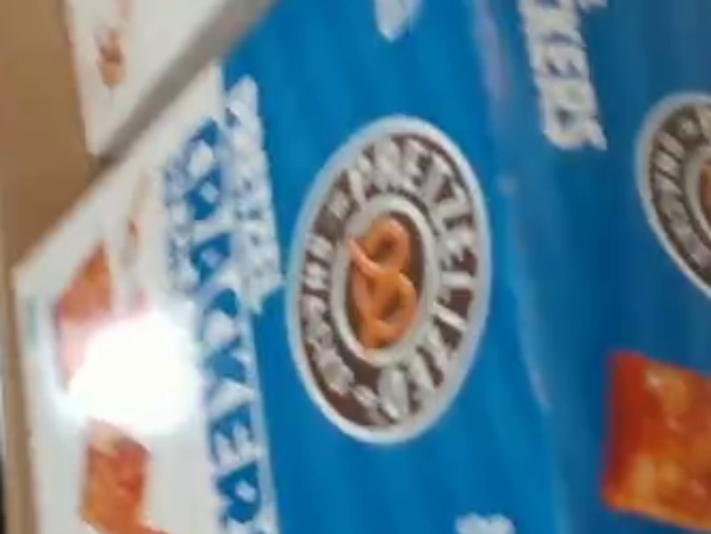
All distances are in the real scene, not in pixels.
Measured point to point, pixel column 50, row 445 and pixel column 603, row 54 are 19.9 cm apart.
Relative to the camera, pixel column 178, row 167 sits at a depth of 29.4 cm.
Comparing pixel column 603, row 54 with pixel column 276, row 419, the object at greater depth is pixel column 276, row 419.
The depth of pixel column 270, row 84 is 26.3 cm.
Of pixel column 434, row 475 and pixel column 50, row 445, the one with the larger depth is pixel column 50, row 445.
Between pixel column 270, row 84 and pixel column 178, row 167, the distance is 4.2 cm.
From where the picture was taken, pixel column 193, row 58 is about 36.7 cm away.
